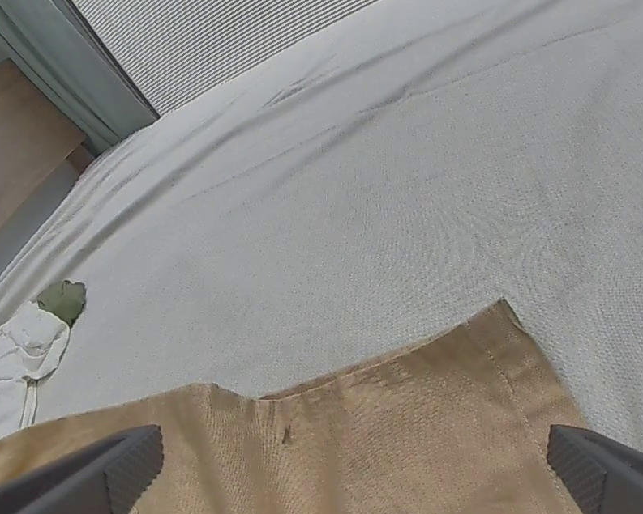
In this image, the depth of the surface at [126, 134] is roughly 1305 mm.
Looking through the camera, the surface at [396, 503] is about 163 mm away.
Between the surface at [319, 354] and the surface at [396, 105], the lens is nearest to the surface at [319, 354].
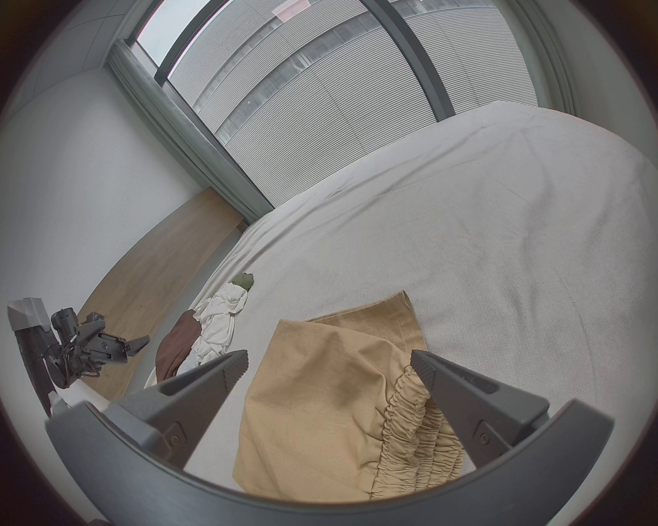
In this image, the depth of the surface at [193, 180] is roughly 1152 mm.
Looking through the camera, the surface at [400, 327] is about 174 mm away.
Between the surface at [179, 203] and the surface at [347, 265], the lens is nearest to the surface at [347, 265].
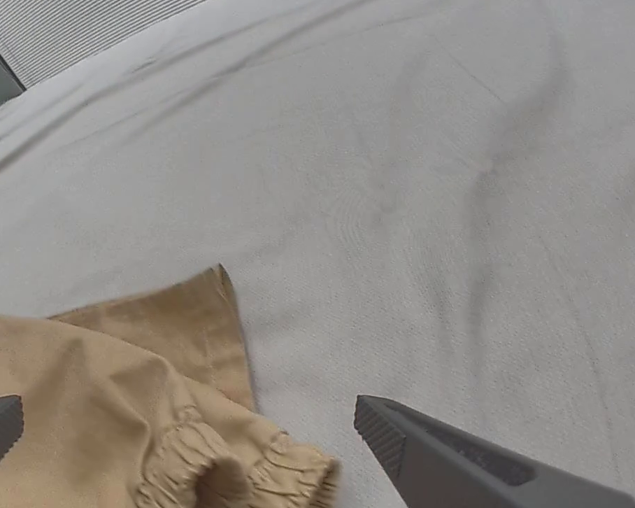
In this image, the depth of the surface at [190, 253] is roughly 238 mm.
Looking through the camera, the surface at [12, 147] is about 502 mm away.
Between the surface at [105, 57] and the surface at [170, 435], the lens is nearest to the surface at [170, 435].
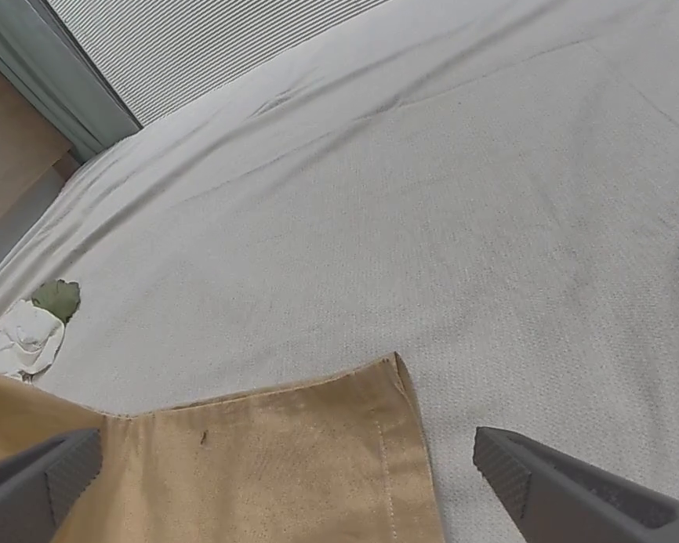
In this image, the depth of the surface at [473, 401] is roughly 188 mm.
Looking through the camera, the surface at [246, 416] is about 233 mm away.
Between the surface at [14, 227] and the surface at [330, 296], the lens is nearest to the surface at [330, 296].
